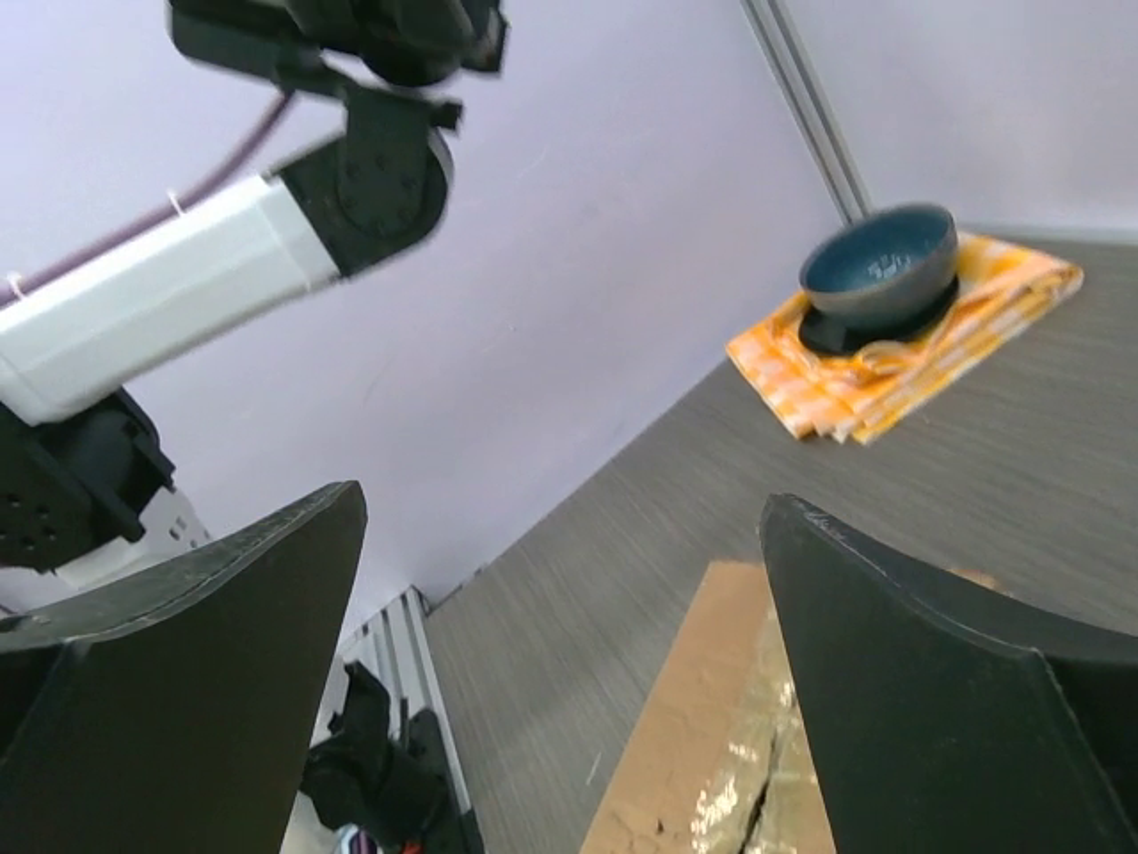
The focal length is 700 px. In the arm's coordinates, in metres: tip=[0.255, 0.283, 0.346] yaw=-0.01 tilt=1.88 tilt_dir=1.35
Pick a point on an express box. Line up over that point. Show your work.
Express box: pixel (712, 714)
Where the gripper would land: below the image
Gap right in the image ≈ -0.054 m
Gap up in the image ≈ 0.120 m
Image right, in the arm's axes = (cos(yaw), sin(yaw)) = (cos(-0.01), sin(-0.01)) = (1.000, -0.010)
Image up, in the arm's axes = (-sin(yaw), cos(yaw)) = (0.010, 1.000)
Move = gap right · image right + gap up · image up = -0.054 · (1.000, -0.010) + 0.120 · (0.010, 1.000) = (-0.053, 0.121) m
Goal = tip + move = (0.255, 0.283) + (-0.053, 0.121) = (0.202, 0.404) m
Length of the move = √((-0.053)² + 0.121²) = 0.132 m
Already lined up (within 0.02 m)? 0.132 ≥ 0.02, so no
